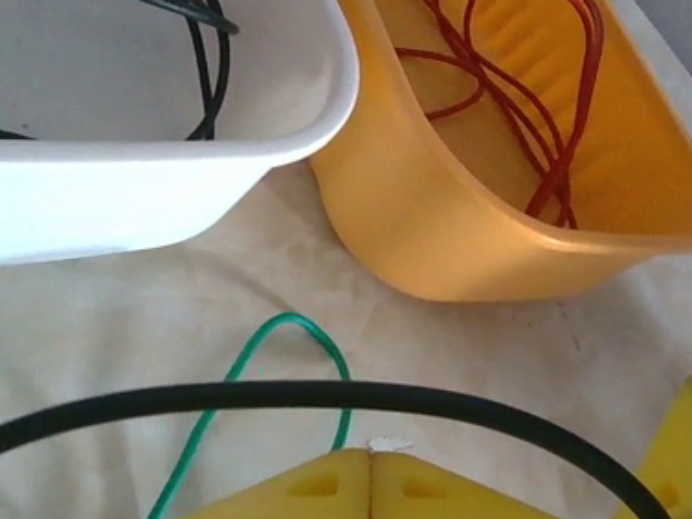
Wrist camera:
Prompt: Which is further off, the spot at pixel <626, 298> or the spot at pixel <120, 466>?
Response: spot at pixel <626, 298>

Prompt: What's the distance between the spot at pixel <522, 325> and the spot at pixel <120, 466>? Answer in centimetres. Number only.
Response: 16.3

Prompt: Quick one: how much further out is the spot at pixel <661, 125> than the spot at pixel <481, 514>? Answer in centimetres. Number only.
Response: 22.5

